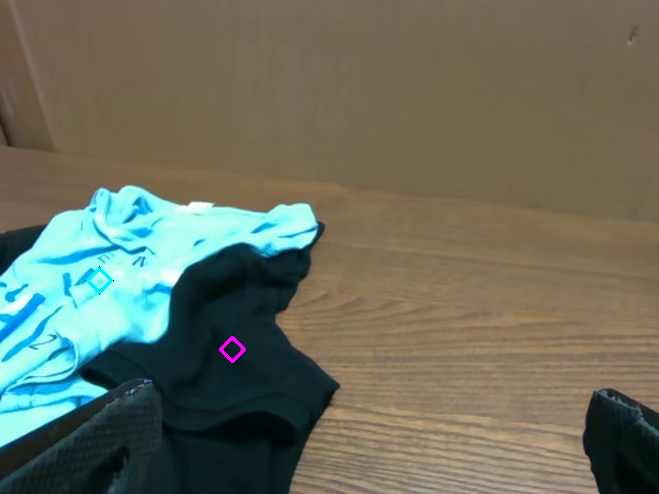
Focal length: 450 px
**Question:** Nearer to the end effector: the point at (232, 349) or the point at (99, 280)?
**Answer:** point at (232, 349)

